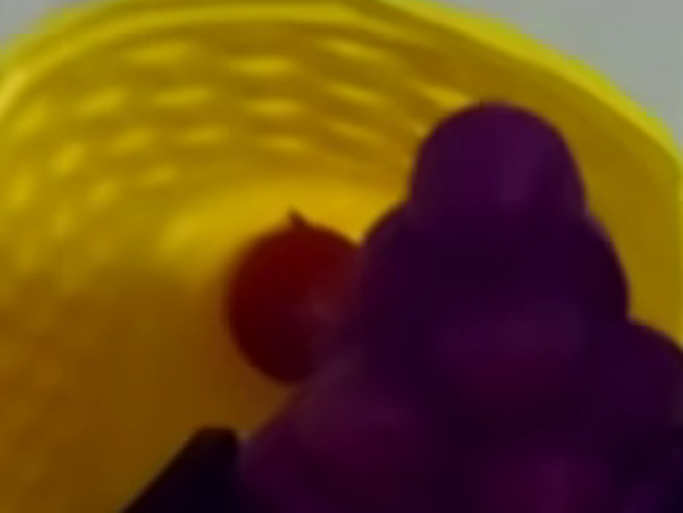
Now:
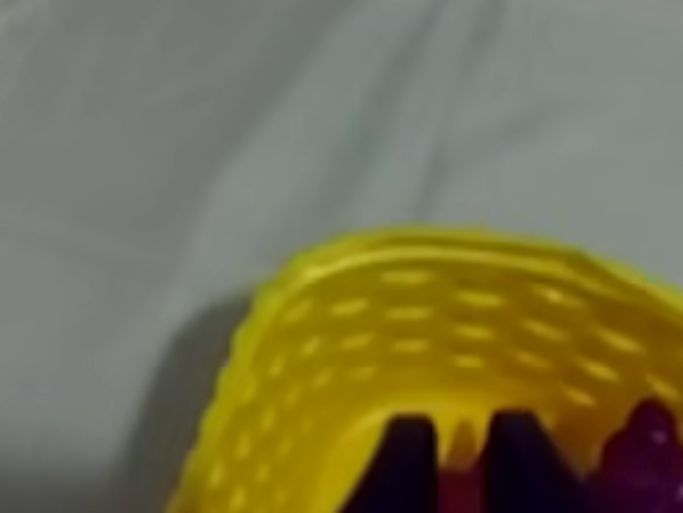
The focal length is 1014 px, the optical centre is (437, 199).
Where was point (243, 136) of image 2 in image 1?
out of view
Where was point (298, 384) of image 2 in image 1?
[60, 205]
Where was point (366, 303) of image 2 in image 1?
[122, 92]
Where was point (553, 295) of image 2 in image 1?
[348, 48]
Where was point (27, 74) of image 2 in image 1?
out of view
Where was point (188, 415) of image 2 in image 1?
out of view
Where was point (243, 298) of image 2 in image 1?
hidden
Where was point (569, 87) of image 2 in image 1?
out of view
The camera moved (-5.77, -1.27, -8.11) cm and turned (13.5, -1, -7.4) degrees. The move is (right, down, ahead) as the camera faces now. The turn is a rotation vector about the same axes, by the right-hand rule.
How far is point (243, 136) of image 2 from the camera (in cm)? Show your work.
Match in image 1: out of view, so can't triangulate
Estimated depth ≈ 49.4 cm
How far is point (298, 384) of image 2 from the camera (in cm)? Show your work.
Match in image 1: (60, 205)
Lens distortion: too large to triangulate
Estimated depth ≈ 35.2 cm
